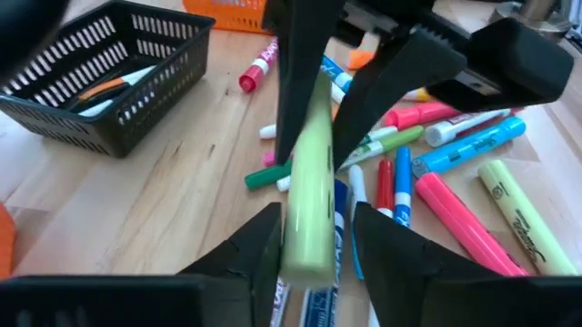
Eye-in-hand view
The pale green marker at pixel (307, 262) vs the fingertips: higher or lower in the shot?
lower
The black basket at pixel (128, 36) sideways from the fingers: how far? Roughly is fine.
18 cm to the left
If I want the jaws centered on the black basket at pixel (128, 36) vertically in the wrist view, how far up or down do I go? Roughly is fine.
8 cm up
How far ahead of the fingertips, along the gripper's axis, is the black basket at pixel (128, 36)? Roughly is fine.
~23 cm
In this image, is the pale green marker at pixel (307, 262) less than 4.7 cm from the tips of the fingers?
yes
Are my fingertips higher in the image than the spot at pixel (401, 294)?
yes
